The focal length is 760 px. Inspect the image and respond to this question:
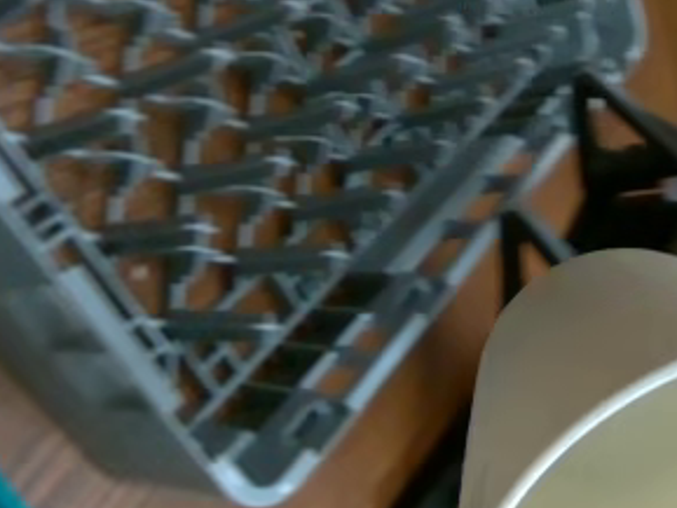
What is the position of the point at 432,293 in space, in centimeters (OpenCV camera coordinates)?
(5.1, 2.2, 40.8)

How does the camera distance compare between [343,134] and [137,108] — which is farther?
[343,134]

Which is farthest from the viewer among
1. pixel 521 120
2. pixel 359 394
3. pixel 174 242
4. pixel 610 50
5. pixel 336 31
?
pixel 610 50

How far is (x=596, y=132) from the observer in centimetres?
38.2

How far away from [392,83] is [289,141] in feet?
0.232

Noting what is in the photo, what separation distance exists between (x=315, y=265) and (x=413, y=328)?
6.0 cm

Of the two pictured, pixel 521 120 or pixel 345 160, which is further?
pixel 521 120

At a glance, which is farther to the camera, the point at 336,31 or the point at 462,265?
the point at 336,31

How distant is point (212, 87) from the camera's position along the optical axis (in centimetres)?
40.1

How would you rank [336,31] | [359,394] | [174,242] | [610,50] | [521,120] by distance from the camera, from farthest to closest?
[610,50] → [521,120] → [336,31] → [359,394] → [174,242]

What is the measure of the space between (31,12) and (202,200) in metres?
0.114

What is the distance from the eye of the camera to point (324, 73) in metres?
0.443

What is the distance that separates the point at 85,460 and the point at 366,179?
22.4cm

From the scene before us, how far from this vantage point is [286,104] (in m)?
0.451

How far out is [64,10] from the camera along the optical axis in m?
0.371

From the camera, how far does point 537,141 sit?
1.642 ft

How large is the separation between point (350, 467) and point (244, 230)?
172 mm

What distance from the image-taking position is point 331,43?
455mm

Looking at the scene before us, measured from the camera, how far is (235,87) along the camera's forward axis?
0.427m

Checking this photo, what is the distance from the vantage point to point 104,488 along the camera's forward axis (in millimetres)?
383

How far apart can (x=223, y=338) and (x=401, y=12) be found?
10.18 inches

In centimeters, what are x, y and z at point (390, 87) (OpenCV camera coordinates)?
(3.2, -9.8, 45.3)

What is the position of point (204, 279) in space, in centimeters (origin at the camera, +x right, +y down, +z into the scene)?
(-6.8, 1.4, 41.4)
